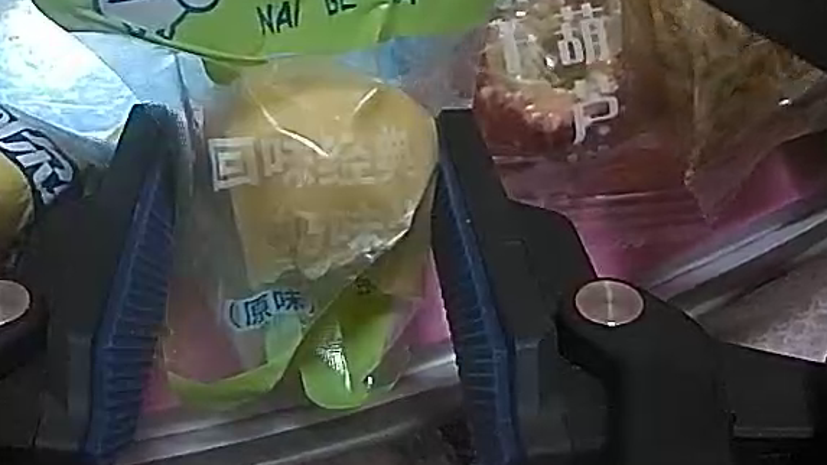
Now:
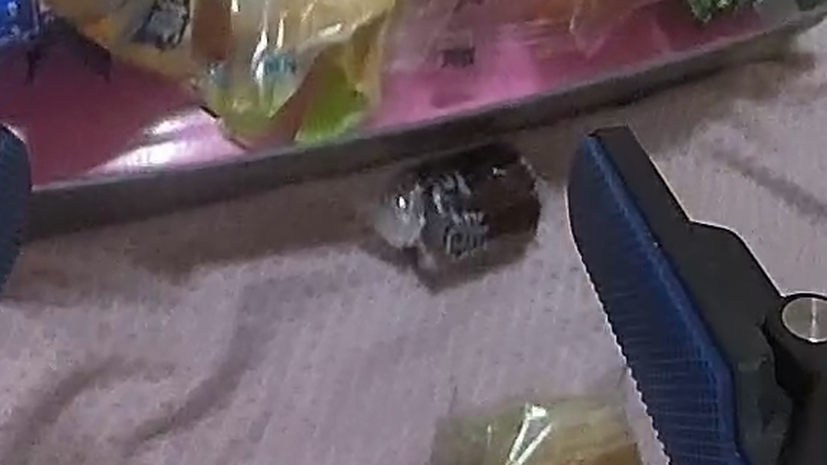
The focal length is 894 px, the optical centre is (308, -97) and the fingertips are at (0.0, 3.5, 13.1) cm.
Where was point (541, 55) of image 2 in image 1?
[646, 233]
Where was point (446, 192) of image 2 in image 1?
out of view
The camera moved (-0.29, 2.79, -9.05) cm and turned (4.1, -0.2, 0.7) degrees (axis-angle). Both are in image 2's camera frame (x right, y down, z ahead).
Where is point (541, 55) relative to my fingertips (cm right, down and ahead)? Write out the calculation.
In image 1: (646, 233)
Lens distortion: noticeable, but triangulation still works here
Corrected for the turn = (646, 233) rotated by (-4.1, 0.2, -0.7) degrees = (664, 304)
Shift in y = 304 - 55 = 249 px
Pixels from centre = 304 - (-97) = 401 px
Depth = (focal length · move down - pixels from centre · move ahead) / shift = (894 · 2.79 - 401 · (-9.05)) / 249 = (2494.26 - (-3629.05)) / 249 = 6123.31 / 249 = 24.6 cm
Right of the camera ≈ 6.7 cm
Down from the camera ≈ 4.3 cm
Offset = (right, down, depth) - fingertips = (6.7, 4.3, 24.6) - (0.0, 3.5, 13.1) = (6.7, 0.8, 11.5) cm
Would closing now pinch that exact spot? no
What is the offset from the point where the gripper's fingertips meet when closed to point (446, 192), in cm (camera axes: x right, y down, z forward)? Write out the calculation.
In image 1: out of view, so can't triangulate
Estimated depth ≈ 20.1 cm
Right of the camera ≈ 3.3 cm
Down from the camera ≈ 6.8 cm
Offset = (right, down, depth) - fingertips = (3.3, 6.8, 20.1) - (0.0, 3.5, 13.1) = (3.3, 3.3, 7.0) cm
Would closing now pinch that exact spot? no
